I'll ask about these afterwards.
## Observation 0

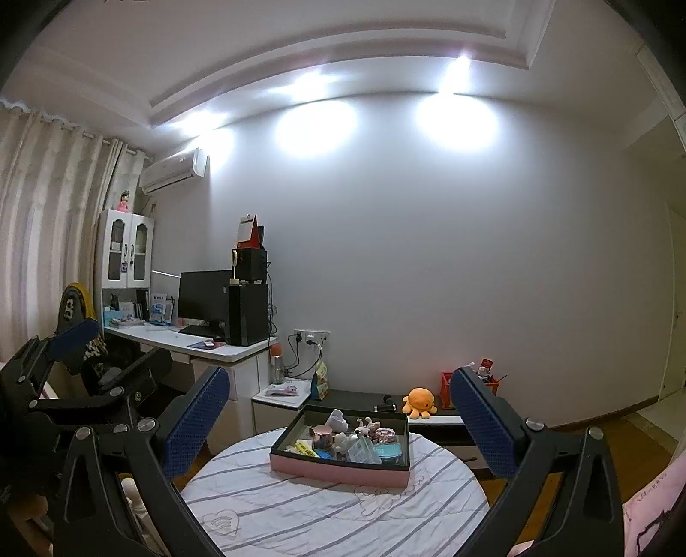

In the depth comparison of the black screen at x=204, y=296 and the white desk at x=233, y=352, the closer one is the white desk.
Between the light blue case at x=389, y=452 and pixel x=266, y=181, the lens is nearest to the light blue case at x=389, y=452.
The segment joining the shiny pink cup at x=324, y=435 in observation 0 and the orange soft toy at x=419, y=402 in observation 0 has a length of 0.90 metres.
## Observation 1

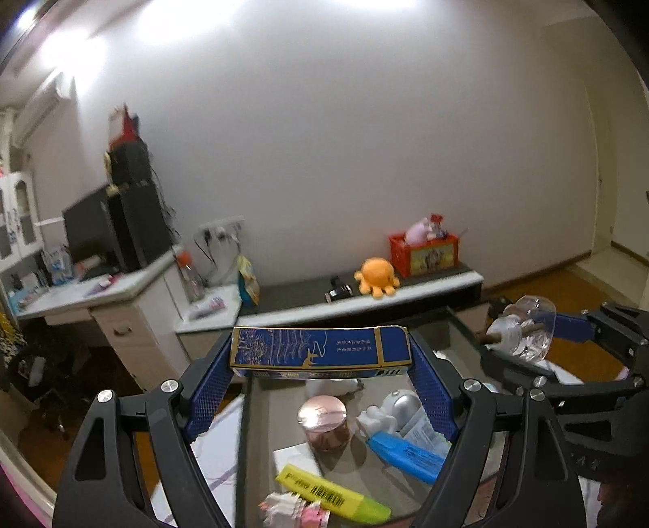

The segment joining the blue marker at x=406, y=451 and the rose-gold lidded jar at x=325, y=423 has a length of 0.08 metres.
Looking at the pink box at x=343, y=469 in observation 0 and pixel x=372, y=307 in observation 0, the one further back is pixel x=372, y=307 in observation 0.
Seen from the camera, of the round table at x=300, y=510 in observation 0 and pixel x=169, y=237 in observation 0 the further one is pixel x=169, y=237 in observation 0.
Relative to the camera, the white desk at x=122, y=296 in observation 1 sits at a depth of 0.71 metres.
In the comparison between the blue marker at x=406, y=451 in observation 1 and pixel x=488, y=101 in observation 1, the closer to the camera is the blue marker at x=406, y=451 in observation 1.
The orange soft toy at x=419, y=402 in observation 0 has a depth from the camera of 1.26 metres.
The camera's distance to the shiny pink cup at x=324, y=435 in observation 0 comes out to 0.53 metres.
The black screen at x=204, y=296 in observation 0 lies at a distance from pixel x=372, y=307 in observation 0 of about 1.17 metres.
